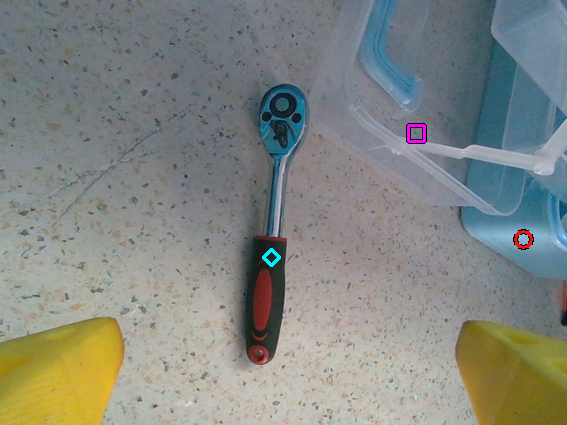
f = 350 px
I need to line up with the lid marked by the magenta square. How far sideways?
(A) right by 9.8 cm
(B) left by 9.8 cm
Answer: (A)
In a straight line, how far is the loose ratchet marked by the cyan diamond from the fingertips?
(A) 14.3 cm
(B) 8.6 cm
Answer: (B)
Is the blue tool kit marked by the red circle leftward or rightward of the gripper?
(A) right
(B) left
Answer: (A)
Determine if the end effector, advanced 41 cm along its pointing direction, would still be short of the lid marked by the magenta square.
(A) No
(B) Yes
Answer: (A)
